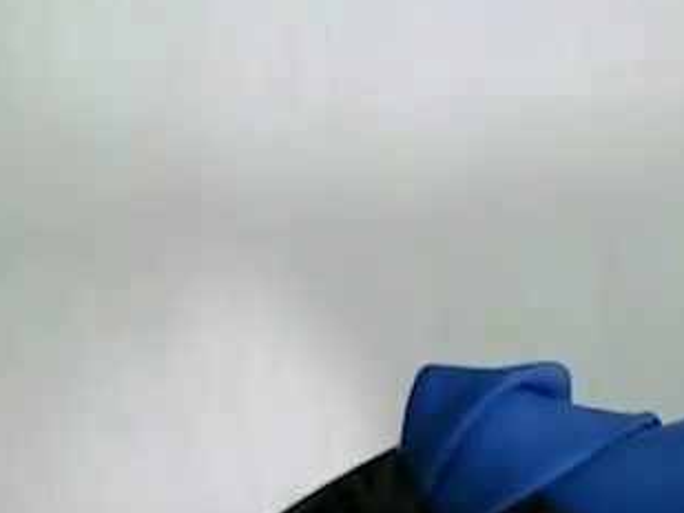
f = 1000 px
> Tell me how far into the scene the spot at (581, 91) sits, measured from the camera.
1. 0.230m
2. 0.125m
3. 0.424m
1
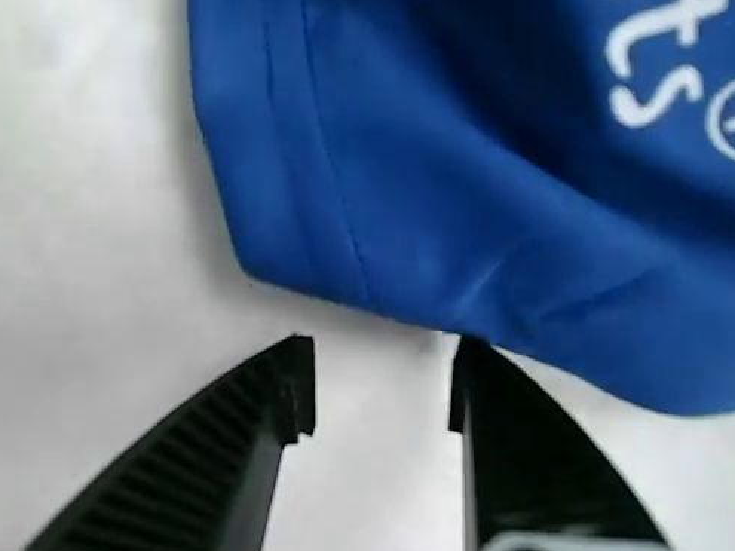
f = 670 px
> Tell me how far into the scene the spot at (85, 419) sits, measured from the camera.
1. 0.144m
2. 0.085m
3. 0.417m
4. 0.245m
1
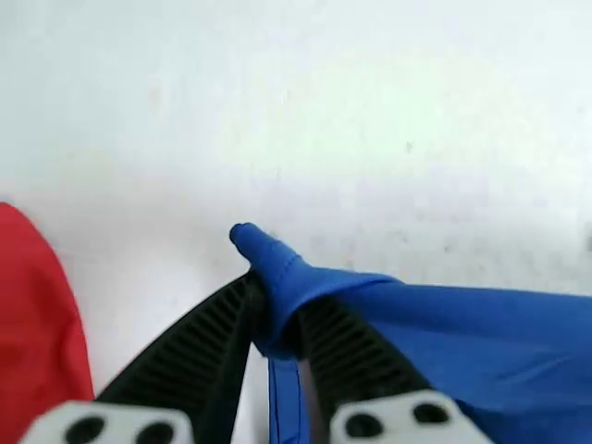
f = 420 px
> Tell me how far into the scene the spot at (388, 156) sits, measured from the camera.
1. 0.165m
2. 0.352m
2
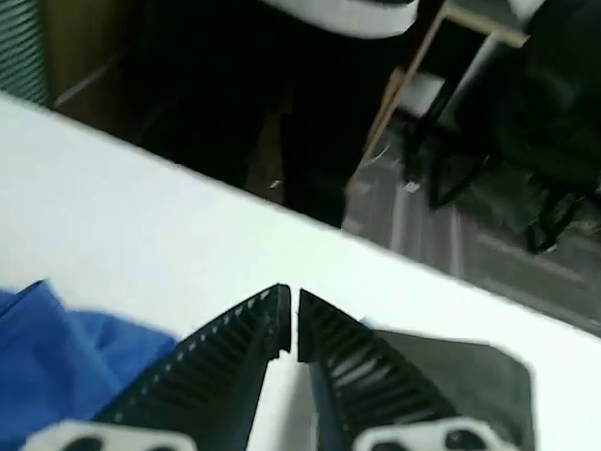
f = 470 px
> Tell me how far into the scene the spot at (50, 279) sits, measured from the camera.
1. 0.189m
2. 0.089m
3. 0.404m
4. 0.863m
3
